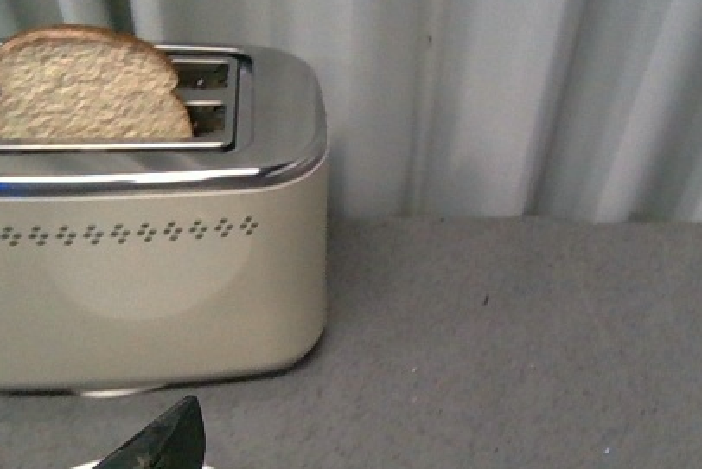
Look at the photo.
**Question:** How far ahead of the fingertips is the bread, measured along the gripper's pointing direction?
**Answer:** Still 0.288 m.

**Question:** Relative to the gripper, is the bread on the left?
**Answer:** yes

